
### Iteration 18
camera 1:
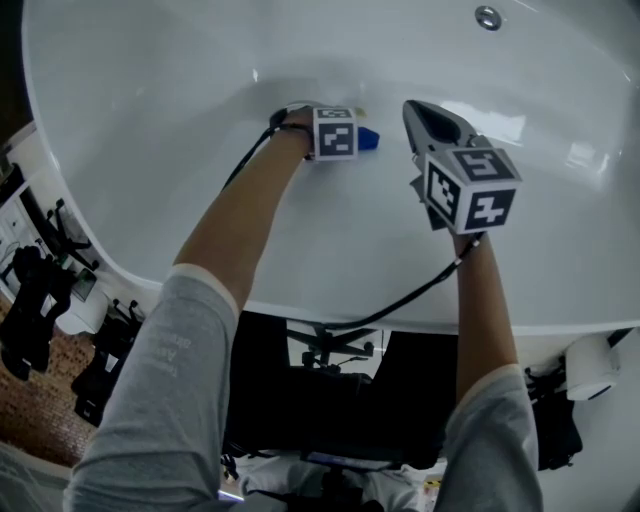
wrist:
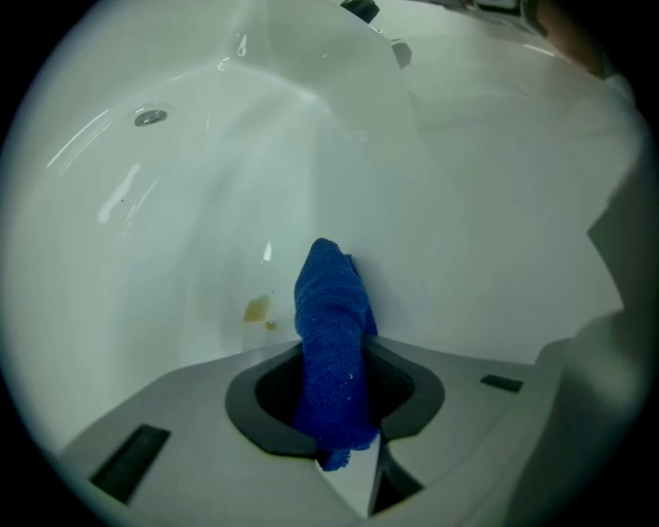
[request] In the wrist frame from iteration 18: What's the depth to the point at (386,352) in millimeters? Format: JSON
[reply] {"estimate_mm": 71}

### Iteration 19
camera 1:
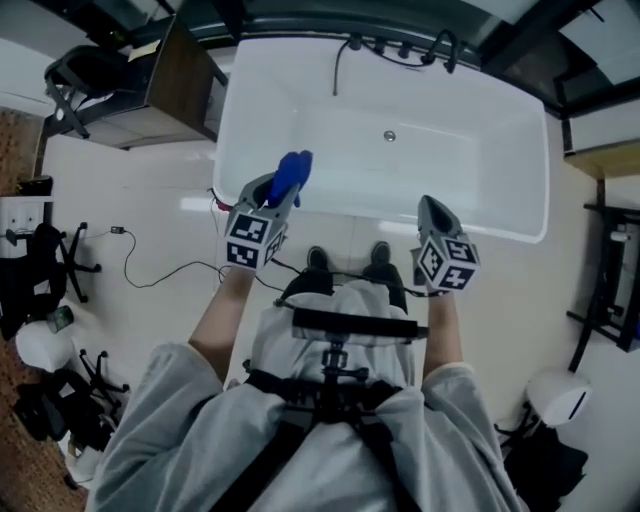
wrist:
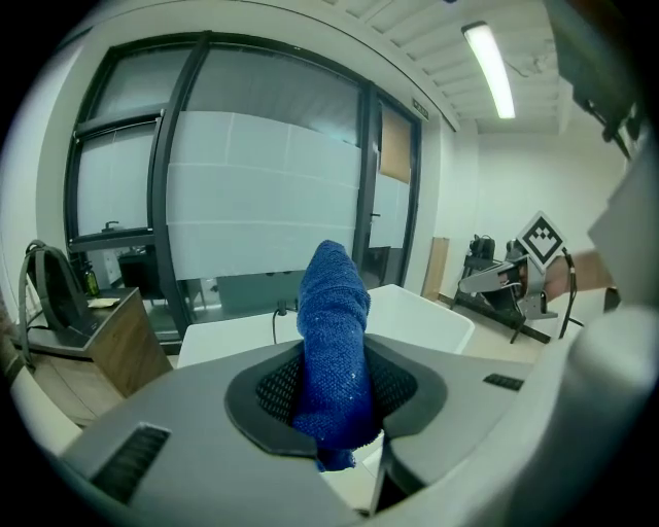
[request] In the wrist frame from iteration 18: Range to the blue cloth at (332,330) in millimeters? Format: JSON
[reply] {"estimate_mm": 76}
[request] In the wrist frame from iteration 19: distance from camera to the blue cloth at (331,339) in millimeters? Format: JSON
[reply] {"estimate_mm": 84}
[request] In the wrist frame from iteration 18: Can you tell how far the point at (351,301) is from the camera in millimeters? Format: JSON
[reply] {"estimate_mm": 91}
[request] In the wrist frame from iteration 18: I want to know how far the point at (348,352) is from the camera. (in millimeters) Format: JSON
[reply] {"estimate_mm": 72}
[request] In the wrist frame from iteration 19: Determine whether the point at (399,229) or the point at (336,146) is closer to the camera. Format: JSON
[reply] {"estimate": "point at (336,146)"}
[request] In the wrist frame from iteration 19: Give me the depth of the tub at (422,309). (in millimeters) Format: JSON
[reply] {"estimate_mm": 955}
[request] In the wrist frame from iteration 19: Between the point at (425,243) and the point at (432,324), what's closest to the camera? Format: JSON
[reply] {"estimate": "point at (432,324)"}
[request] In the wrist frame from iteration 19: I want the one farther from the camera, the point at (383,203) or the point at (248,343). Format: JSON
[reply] {"estimate": "point at (383,203)"}
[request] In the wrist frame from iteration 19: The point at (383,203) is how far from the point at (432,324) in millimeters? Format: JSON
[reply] {"estimate_mm": 1165}
